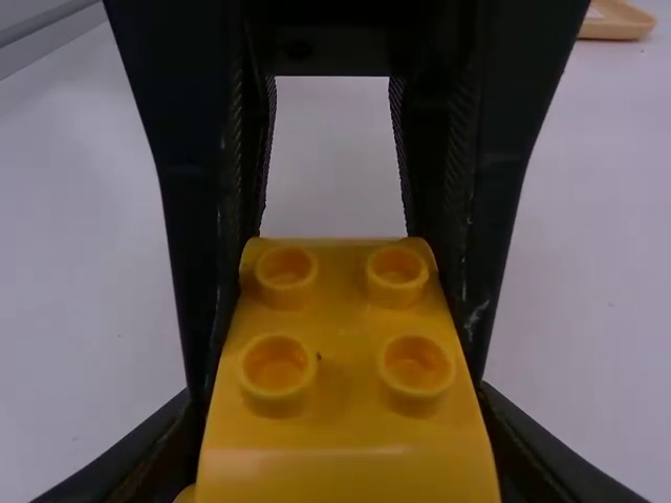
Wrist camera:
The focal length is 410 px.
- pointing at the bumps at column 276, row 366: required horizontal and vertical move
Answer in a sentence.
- You point straight at the bumps at column 276, row 366 after moving 0.9cm to the left and 3.5cm up.
